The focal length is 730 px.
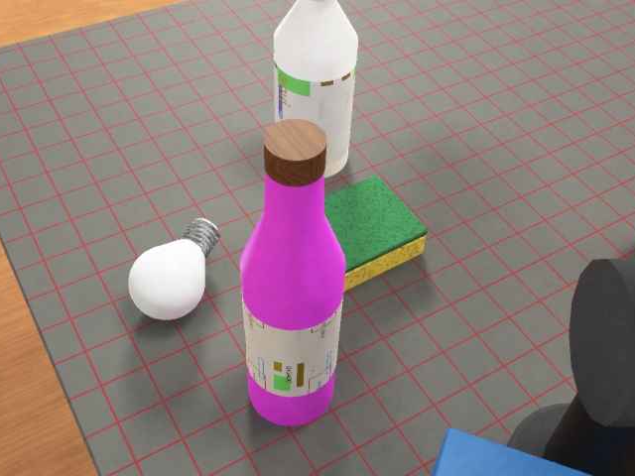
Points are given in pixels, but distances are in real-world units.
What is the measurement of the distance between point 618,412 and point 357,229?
298 mm

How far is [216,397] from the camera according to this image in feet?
1.690

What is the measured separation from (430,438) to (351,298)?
0.128 m

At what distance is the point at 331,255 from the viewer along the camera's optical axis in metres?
0.398

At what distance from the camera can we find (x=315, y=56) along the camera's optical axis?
0.567m

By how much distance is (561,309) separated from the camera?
0.575m

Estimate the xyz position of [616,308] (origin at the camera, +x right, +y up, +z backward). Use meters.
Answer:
(0.132, -0.031, -0.319)

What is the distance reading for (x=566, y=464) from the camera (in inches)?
16.30

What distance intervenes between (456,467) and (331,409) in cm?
21.6

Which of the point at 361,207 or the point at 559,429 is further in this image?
the point at 361,207

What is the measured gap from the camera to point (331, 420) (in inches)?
19.90

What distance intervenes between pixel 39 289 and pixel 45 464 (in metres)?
0.680

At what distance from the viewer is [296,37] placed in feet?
1.861

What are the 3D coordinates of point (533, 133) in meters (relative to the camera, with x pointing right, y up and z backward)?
(0.213, 0.103, -0.717)

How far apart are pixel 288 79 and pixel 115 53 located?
27.3 centimetres

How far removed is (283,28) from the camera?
0.578 metres

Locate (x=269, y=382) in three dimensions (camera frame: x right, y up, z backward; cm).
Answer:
(-3.0, -9.1, -46.5)

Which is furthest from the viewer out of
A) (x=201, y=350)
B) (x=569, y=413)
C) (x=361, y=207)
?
(x=361, y=207)

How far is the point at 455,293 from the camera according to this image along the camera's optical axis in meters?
0.583

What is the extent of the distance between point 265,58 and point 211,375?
38.6cm

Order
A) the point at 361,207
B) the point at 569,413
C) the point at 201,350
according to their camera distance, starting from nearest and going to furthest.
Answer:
the point at 569,413 → the point at 201,350 → the point at 361,207
